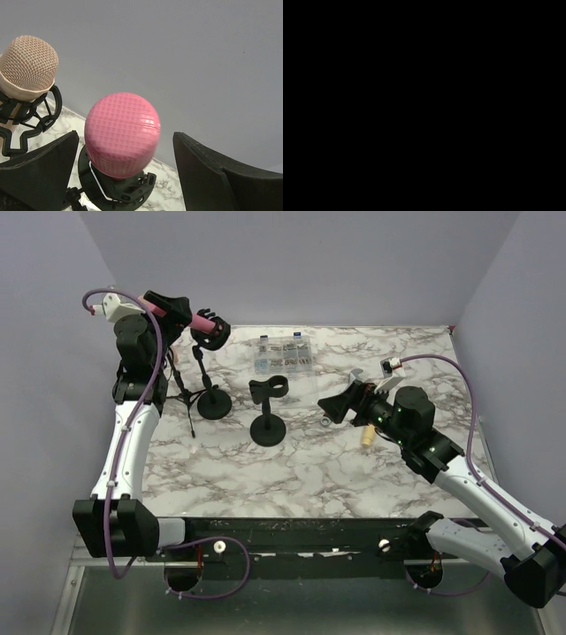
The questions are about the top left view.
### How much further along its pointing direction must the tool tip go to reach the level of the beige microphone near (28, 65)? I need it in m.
0.045

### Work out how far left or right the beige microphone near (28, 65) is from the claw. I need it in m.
left by 0.081

